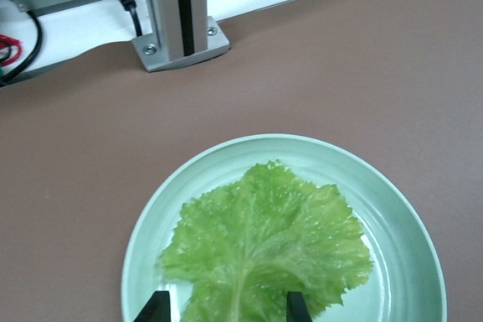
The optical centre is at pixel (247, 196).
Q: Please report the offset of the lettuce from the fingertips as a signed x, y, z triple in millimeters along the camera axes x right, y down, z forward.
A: (22, -37, 45)
